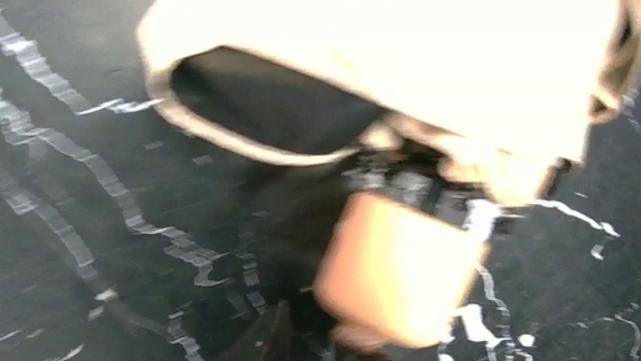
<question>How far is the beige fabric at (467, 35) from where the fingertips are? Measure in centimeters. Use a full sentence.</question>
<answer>From the fingertips, the distance to the beige fabric at (467, 35) comes to 9 cm.</answer>
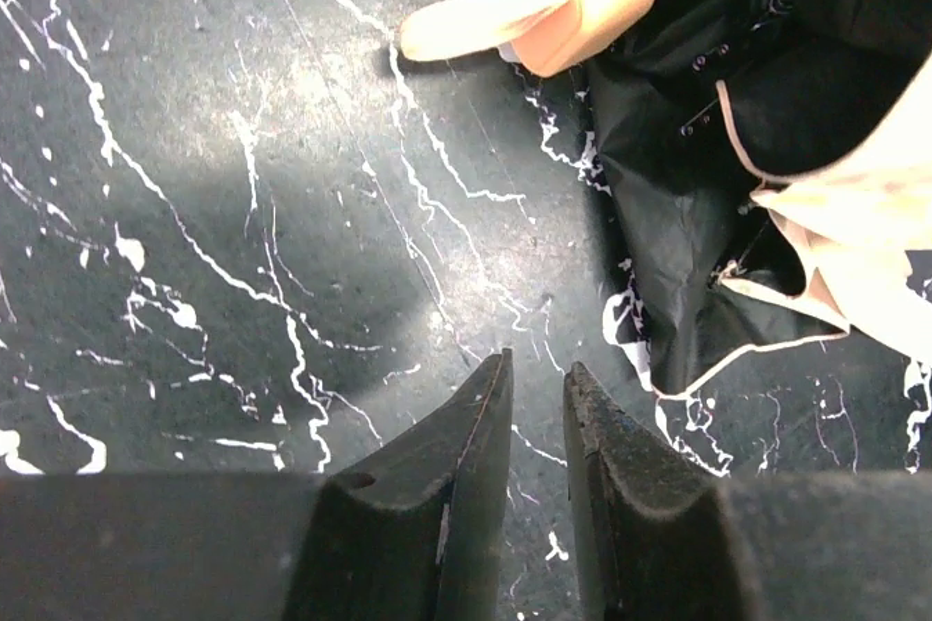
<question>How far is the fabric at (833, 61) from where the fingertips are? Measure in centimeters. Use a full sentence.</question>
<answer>From the fingertips, the distance to the fabric at (833, 61) comes to 11 cm.</answer>
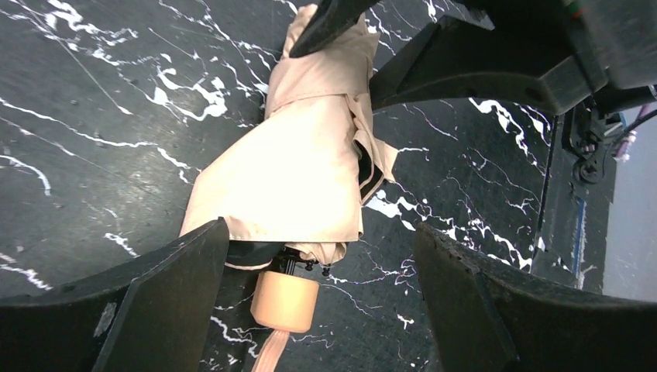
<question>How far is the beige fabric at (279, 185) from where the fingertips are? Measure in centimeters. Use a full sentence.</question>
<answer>From the fingertips, the distance to the beige fabric at (279, 185) comes to 3 cm.</answer>
